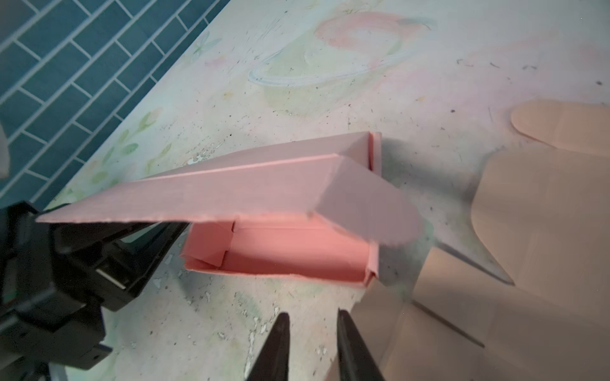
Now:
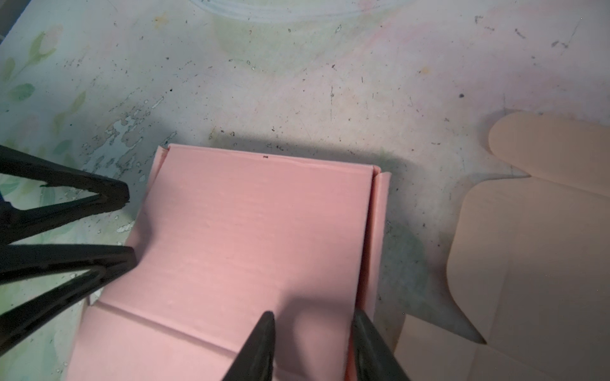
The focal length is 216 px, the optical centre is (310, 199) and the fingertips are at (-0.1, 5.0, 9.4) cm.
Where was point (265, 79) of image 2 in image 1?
[298, 120]
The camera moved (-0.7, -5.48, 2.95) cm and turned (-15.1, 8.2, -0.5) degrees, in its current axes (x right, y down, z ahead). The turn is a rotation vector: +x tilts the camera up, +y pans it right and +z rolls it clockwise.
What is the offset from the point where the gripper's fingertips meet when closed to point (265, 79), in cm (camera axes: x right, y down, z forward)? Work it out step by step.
Same point in image 1: (298, 120)
Lens distortion: small
With the camera's turn undone = (298, 120) rotated by (15.1, -8.2, 0.5) degrees = (263, 44)
Disparity in y = 44 - 79 = -35 px
Pixels from centre = 44 - 199 = -155 px
Depth = (focal length · move down - pixels from centre · move ahead) / disparity = (216 · (-5.48) - (-155) · 2.95) / (-35) = (-1183.68 - (-457.25)) / (-35) = -726.43 / (-35) = 20.8 cm
Right of the camera ≈ -4.3 cm
Down from the camera ≈ -10.9 cm
Offset = (right, down, depth) - fingertips = (-4.3, -10.9, 20.8) - (-0.1, 5.0, 9.4) = (-4.2, -15.9, 11.4) cm
Is that point where the fingertips would close? no
